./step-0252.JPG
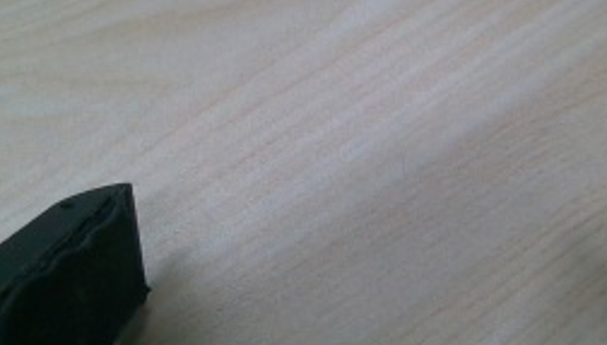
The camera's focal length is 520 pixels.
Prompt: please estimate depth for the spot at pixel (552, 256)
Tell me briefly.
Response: The depth is 3.9 inches.

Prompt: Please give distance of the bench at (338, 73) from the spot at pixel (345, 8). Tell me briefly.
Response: Around 0.8 inches, point to point.

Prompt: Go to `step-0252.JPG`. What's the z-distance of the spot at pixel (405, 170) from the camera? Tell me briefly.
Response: Somewhere near 4.3 inches.

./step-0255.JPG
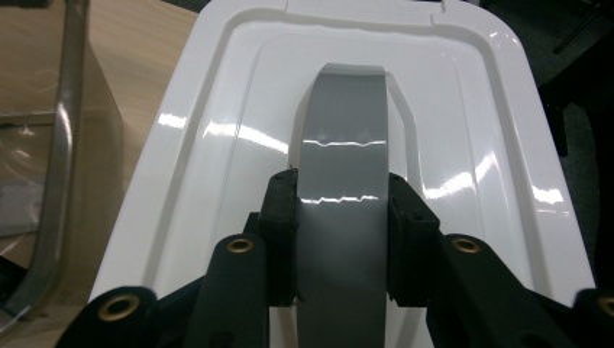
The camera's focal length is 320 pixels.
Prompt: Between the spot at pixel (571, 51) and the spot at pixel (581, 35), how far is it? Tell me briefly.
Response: Approximately 7.1 inches.

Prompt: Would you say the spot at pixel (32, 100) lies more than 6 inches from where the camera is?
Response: Yes.

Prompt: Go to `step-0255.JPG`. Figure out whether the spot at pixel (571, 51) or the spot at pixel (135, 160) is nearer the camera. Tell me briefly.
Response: The spot at pixel (135, 160) sits closer.

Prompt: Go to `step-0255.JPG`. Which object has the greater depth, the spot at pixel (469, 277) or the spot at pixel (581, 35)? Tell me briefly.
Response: The spot at pixel (581, 35) is farther.

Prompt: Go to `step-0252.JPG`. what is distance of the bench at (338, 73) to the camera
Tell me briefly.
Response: Maybe 4.8 inches.

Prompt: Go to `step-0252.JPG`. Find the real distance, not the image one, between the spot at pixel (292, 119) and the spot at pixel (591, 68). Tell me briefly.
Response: They're about 2.8 inches apart.

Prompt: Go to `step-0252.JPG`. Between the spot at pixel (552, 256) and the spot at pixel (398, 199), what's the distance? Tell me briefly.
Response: It comes to 1.3 inches.

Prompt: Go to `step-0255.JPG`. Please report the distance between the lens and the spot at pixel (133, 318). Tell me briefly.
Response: 2.2 inches or so.

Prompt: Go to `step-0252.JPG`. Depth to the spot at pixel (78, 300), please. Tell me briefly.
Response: 2.9 inches from the camera.

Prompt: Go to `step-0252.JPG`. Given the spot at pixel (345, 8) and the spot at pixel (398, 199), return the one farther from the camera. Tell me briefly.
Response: the spot at pixel (345, 8)

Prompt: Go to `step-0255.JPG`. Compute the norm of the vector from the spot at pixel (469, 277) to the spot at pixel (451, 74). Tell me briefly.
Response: roughly 5.2 inches

